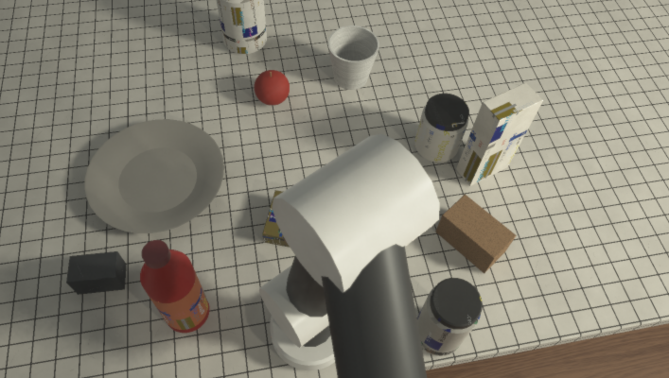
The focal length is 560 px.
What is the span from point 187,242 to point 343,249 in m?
0.546

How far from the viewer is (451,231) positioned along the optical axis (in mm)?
847

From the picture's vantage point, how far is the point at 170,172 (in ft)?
3.021

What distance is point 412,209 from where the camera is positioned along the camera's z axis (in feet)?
1.283

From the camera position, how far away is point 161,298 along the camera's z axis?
0.673m

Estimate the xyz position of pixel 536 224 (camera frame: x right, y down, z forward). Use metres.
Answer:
(0.323, 0.056, 0.899)

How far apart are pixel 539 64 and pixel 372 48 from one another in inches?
13.29

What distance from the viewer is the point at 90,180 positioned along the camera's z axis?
88.8cm

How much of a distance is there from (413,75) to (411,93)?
0.045 meters

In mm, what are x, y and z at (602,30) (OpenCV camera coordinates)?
(544, -322, 1139)

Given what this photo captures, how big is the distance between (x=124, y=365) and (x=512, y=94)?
656mm

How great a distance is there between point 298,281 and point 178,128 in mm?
507

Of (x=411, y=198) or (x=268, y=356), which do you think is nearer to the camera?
(x=411, y=198)

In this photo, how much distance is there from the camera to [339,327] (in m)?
0.395

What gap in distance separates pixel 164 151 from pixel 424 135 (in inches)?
17.00

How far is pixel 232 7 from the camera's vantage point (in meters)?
0.967

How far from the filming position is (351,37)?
3.329 ft

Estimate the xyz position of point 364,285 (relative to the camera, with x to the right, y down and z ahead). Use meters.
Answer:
(0.021, 0.066, 0.384)

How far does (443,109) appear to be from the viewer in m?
0.886
